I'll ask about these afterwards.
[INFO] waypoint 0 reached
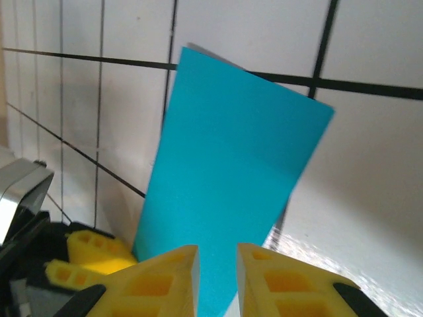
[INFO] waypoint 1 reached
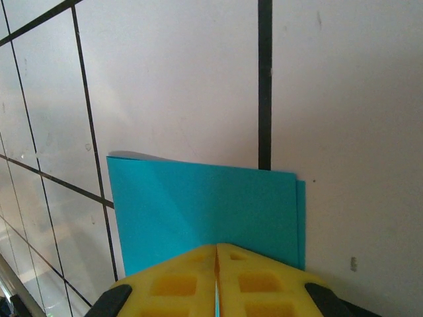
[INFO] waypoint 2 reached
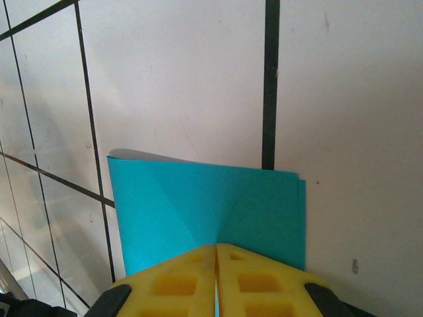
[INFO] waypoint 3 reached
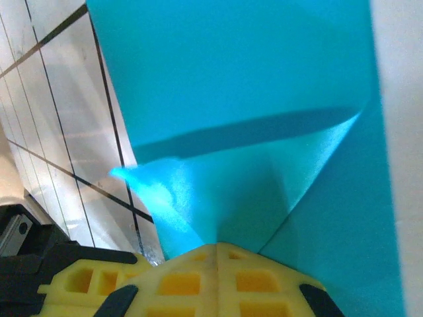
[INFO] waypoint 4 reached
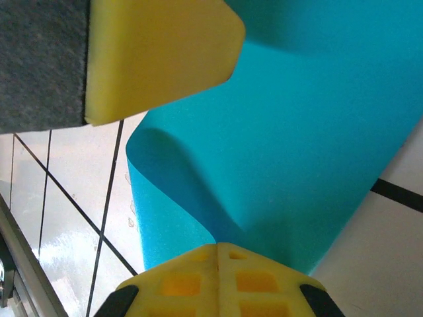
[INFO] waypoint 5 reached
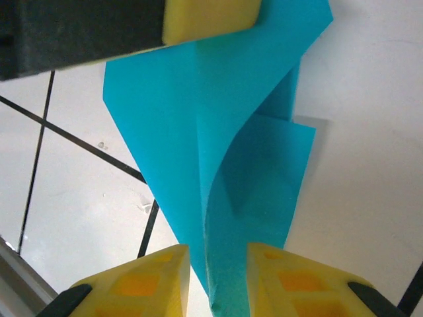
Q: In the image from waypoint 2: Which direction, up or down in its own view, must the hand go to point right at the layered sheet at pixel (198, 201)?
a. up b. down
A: a.
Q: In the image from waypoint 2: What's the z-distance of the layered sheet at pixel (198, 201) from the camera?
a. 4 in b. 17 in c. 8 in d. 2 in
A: a.
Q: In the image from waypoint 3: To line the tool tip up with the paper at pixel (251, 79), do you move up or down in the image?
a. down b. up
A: b.
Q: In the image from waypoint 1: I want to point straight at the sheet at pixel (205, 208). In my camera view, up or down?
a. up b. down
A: a.
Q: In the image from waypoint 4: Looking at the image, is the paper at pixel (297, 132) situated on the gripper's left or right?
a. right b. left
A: a.
